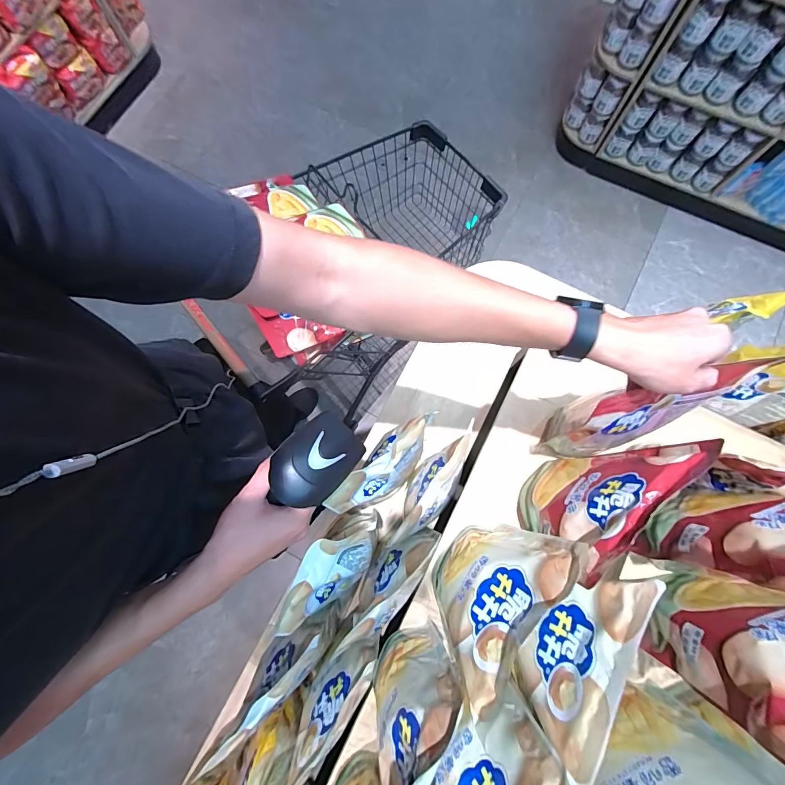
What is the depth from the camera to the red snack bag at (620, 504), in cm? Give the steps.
Opposite edges: (723, 441), (582, 584)
Real span across the view ≈ 26.9 cm
Apparent span = √((723 - 582)² + (584 - 441)²) = 201 px
Focal length ≈ 380 px
Depth = focal length × real span / apparent span = 380 × 26.9 / 201 = 50.9 cm
